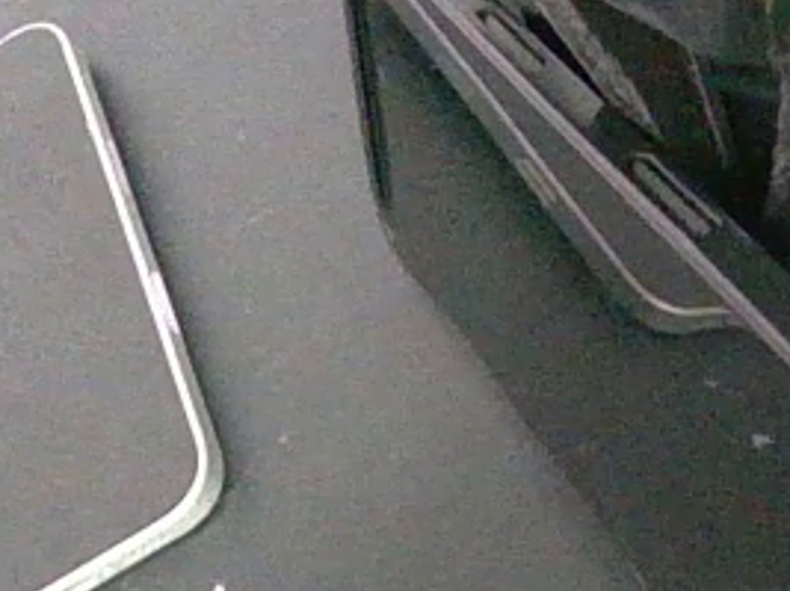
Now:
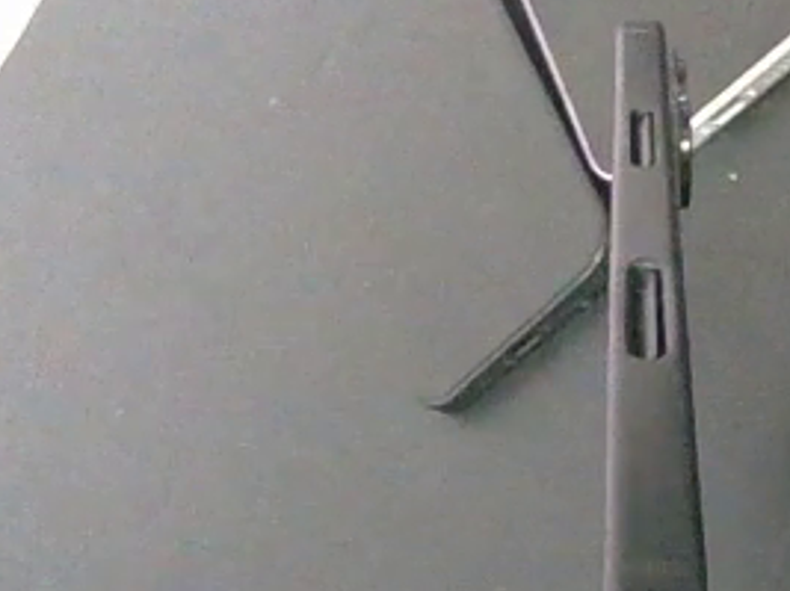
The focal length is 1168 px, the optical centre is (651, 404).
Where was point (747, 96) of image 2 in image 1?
[103, 574]
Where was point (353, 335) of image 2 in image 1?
out of view
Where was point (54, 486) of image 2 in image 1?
out of view
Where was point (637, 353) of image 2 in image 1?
moved
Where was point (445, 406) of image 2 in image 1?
out of view
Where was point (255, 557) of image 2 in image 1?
out of view
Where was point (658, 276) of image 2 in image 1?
moved
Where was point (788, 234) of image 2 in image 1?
out of view
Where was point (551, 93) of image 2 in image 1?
out of view
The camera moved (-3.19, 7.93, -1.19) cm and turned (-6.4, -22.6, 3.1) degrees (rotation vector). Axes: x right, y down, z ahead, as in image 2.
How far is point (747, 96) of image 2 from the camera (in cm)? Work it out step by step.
Match in image 1: (103, 574)
Lens distortion: small
Without the rotation = (103, 574) rotated by (6.4, 22.6, -3.1) degrees = (608, 446)
Parallax in y = 446 - 96 = 350 px
Pixels from centre = 446 - 404 = 42 px
Depth = (focal length · move down - pixels from centre · move ahead) / parallax = (1168 · 7.93 - 42 · (-1.19)) / 350 = (9262.24 - (-49.98)) / 350 = 9312.22 / 350 = 26.6 cm
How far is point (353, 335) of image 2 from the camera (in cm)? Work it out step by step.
Match in image 1: out of view, so can't triangulate
Depth ≈ 33.1 cm
